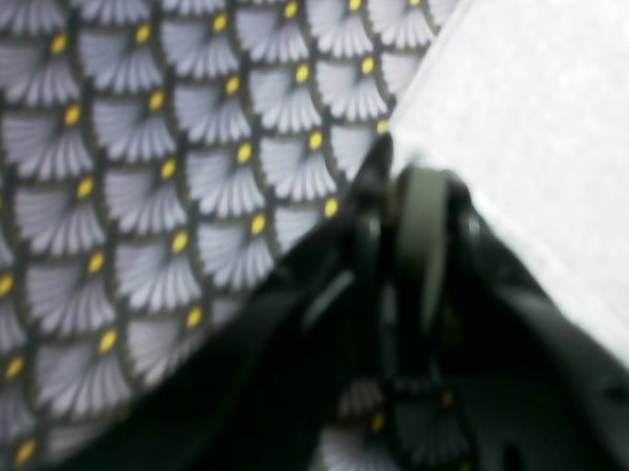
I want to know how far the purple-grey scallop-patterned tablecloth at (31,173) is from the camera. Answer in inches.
Roughly 7.8 in.
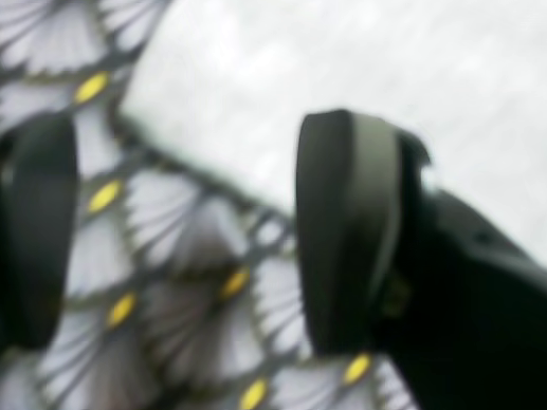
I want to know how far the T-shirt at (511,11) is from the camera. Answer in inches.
Roughly 6.8 in.
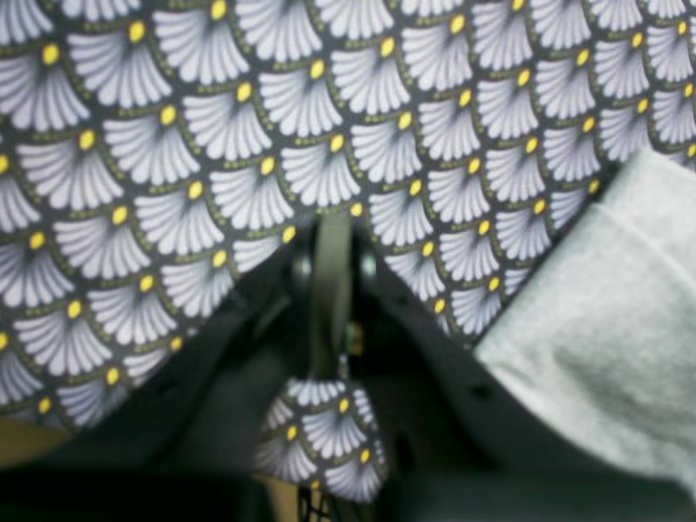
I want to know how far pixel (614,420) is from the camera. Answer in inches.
Roughly 8.1 in.
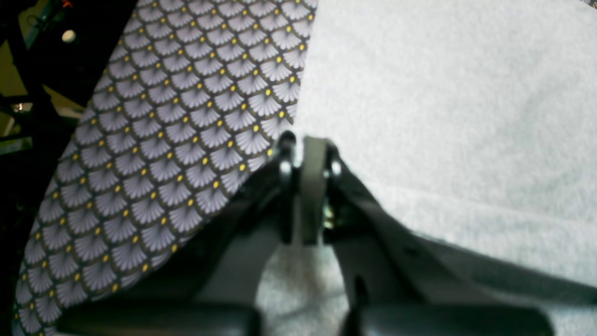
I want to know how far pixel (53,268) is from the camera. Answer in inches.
Roughly 8.9 in.
